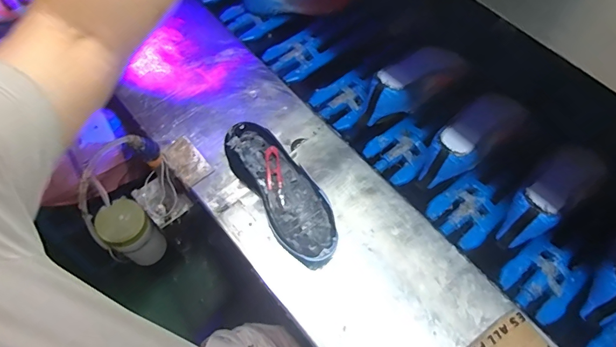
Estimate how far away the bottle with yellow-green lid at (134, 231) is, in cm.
68.7
